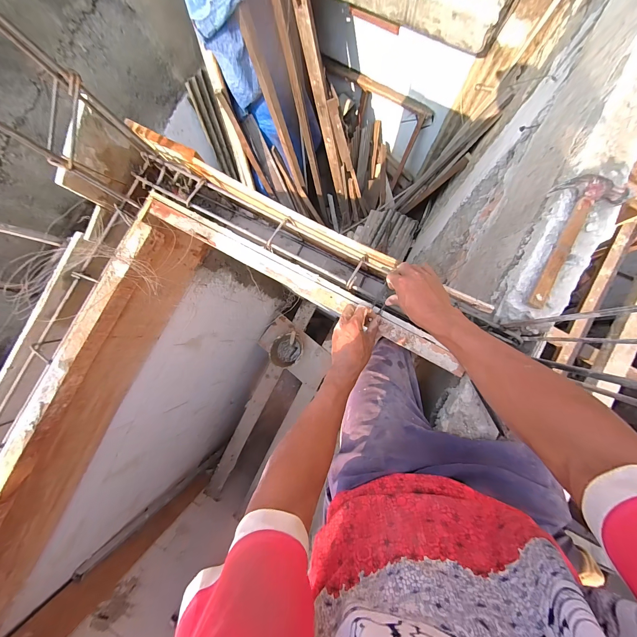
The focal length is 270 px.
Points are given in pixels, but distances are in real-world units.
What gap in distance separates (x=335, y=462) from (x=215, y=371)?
1337 mm

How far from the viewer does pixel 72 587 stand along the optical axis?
1182 mm

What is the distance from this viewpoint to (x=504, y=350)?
34.7cm

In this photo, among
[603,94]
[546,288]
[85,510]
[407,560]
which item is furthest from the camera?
[85,510]

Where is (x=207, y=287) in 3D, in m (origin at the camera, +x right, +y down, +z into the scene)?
(-0.445, -0.126, 1.105)

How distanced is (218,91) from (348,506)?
114.12 inches

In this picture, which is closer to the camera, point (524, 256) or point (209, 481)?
point (524, 256)

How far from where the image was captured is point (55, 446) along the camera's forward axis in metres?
0.743

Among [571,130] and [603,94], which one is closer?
[603,94]

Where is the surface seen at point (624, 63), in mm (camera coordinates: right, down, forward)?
(622, -518, 557)

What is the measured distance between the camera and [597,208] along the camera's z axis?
1.730 feet

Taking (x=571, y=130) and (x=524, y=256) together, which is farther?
(x=571, y=130)

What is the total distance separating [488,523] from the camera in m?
0.353

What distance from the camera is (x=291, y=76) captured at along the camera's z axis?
7.329 ft

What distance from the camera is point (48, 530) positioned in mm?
891

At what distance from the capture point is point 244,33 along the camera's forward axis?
6.224 ft

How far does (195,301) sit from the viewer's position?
1.063m

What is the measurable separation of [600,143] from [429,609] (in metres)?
0.819

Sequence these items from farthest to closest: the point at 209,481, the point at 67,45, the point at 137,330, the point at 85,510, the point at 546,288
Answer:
1. the point at 209,481
2. the point at 67,45
3. the point at 85,510
4. the point at 137,330
5. the point at 546,288

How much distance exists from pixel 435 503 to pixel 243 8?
2.721m

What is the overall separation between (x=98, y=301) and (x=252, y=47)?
2339mm

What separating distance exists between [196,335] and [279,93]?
2.241 metres

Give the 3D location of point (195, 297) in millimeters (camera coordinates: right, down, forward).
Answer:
(-471, -82, 1053)
